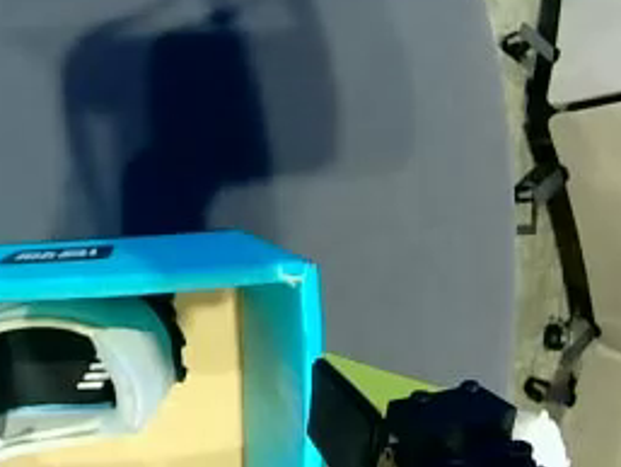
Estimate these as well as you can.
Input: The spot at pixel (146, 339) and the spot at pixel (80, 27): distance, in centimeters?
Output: Around 21.0 cm
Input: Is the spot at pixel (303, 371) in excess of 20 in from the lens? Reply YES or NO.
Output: NO
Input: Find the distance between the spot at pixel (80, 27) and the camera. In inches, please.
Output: Around 11.4 in
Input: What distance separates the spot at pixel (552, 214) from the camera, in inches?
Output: Around 55.7 in
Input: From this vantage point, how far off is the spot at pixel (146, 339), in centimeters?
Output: Around 22.3 cm
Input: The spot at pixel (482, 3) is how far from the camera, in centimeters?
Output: Around 39.2 cm
